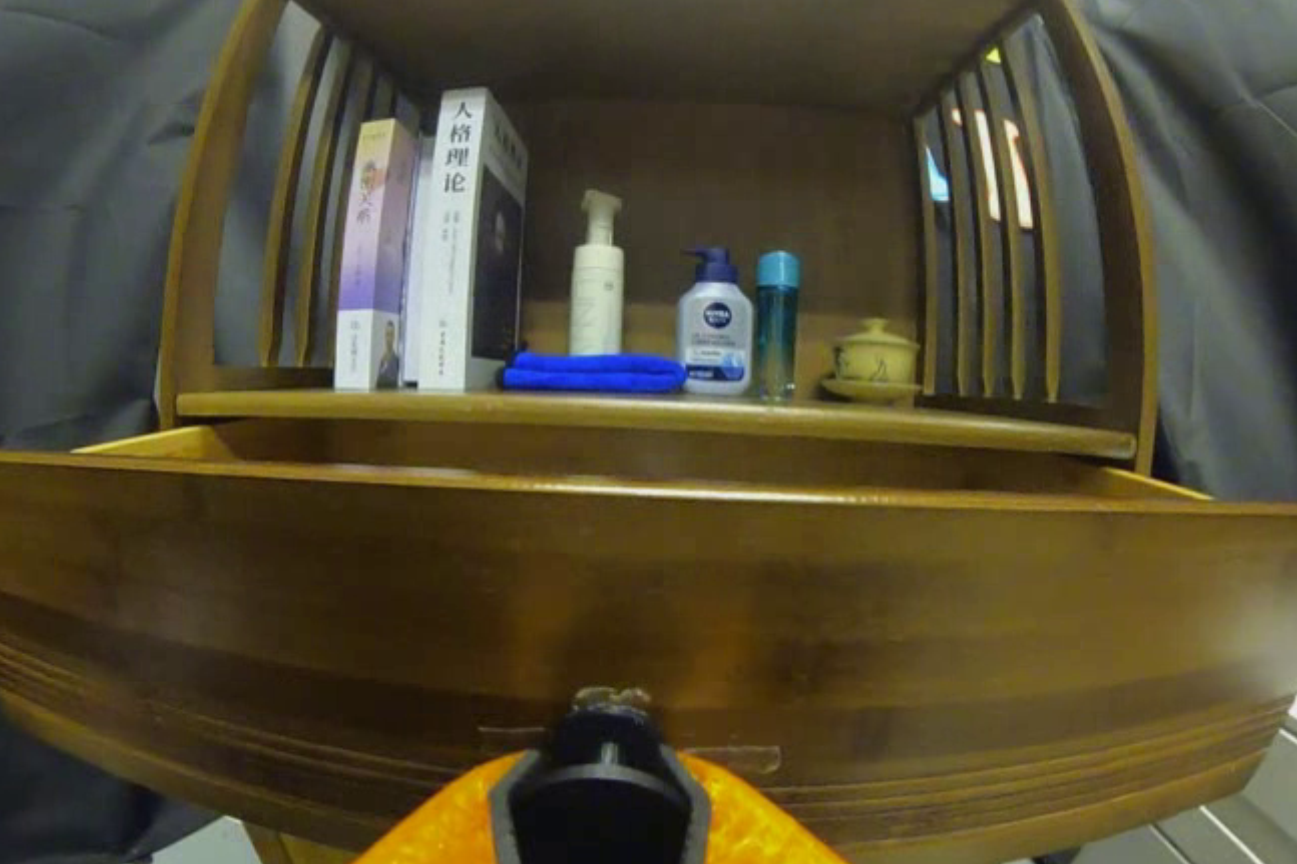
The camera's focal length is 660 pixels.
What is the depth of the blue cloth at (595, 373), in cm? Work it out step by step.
Physical span ≈ 13.2 cm
Edge pixels: (506, 370), (684, 376)
Span in pixels = √((684 - 506)² + (376 - 370)²) = 178 px
Distance from the camera = focal length × physical span / span in pixels = 660 × 13.2 / 178 = 48.9 cm
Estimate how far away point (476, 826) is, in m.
0.108
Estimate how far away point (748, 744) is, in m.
0.158
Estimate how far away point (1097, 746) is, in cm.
15.3
